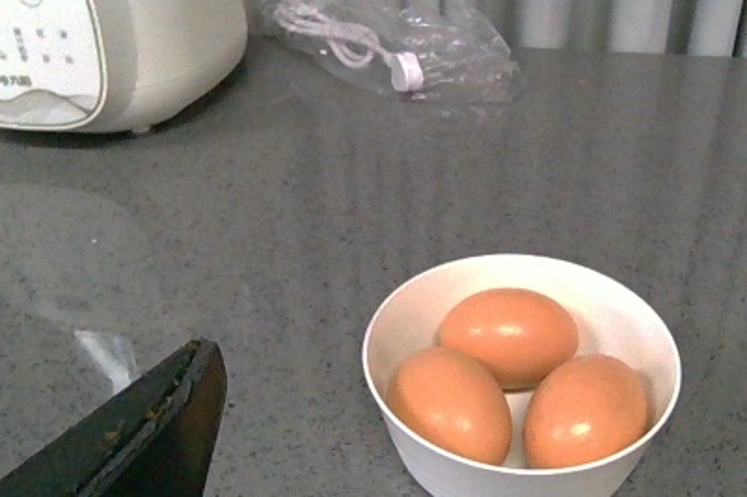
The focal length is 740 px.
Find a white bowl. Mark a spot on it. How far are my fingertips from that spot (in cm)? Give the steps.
Where the fingertips would meet: at (510, 369), depth ≈ 10.0 cm
White bowl: at (511, 492), depth ≈ 24.4 cm
Ahead = object depth − fingertip depth = 24.4 − 10.0 = 14.4 cm
Right of the fingertips ≈ 1.2 cm
Down from the fingertips ≈ 7.3 cm
Distance = √(ahead² + right² + down²) = √(14.4² + 1.2² + 7.3²) = 16.2 cm
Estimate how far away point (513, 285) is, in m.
0.327
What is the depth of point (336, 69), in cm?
63.7
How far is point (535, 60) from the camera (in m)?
0.677
